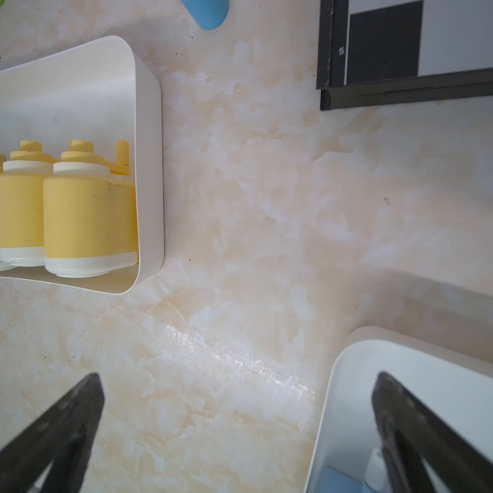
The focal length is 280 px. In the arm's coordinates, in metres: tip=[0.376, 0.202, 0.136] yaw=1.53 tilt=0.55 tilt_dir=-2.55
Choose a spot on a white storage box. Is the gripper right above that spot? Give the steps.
White storage box: pixel (86, 93)
Spot straight below the gripper: (295, 305)
Gap right in the picture: about -0.205 m
Gap up in the picture: about 0.179 m
Picture right, in the arm's axes = (cos(yaw), sin(yaw)) = (cos(1.53), sin(1.53)) = (0.041, 0.999)
Picture up, in the arm's axes = (-sin(yaw), cos(yaw)) = (-0.999, 0.041)
Move = gap right * picture right + gap up * picture up = -0.205 * (0.041, 0.999) + 0.179 * (-0.999, 0.041) = (-0.187, -0.197) m
Target = tip + move = (0.376, 0.202) + (-0.187, -0.197) = (0.189, 0.005) m
Distance to move = sqrt((-0.187)^2 + (-0.197)^2) = 0.272 m
Lined up (within 0.02 m)? 0.272 >= 0.02, so no
